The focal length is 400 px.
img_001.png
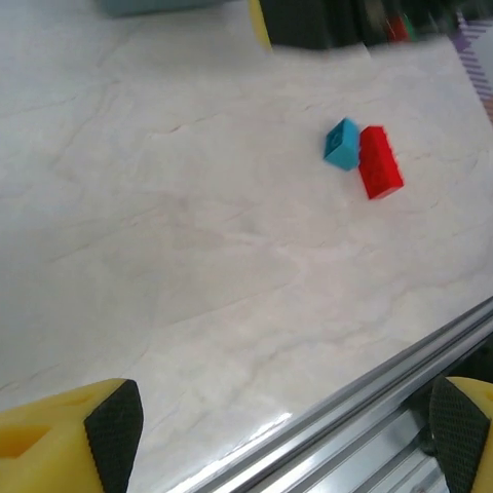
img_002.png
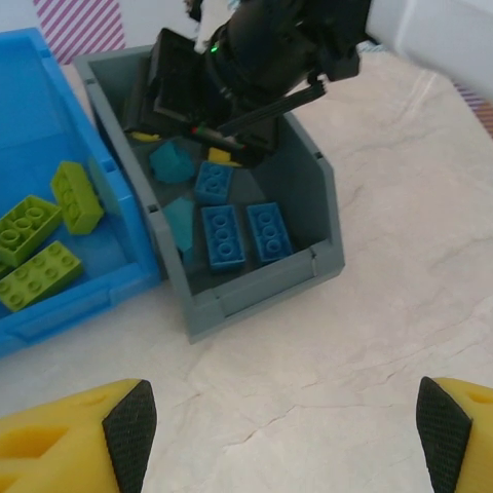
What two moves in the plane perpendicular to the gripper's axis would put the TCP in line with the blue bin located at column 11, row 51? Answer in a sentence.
The horizontal and vertical correction to target the blue bin located at column 11, row 51 is 23.4 centimeters to the left and 7.3 centimeters up.
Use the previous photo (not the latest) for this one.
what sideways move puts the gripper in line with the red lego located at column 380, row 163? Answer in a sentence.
The lateral shift required before the jaws line up with the red lego located at column 380, row 163 is 9.1 centimeters to the right.
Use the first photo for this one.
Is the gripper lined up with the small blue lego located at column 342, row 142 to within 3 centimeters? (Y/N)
N
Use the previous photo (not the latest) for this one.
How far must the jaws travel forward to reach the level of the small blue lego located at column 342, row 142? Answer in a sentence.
The gripper's remaining advance to be level with the small blue lego located at column 342, row 142 is 29.4 centimeters.
